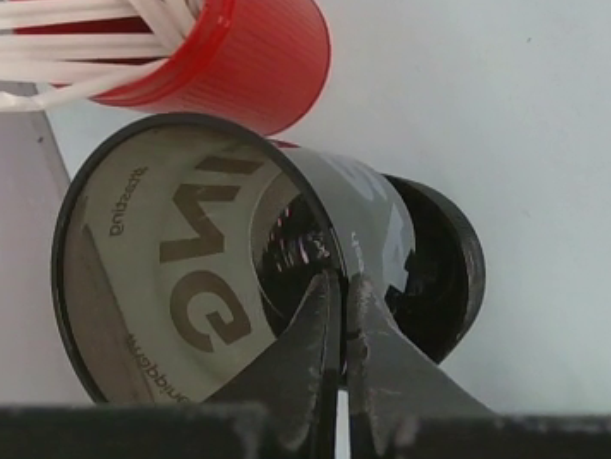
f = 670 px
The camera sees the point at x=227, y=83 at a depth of 325 mm.
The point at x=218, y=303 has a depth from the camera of 222 mm.
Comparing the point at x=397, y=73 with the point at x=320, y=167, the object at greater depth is the point at x=397, y=73.
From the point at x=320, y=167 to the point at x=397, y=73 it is 247 mm.
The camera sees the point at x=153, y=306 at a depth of 203 mm.
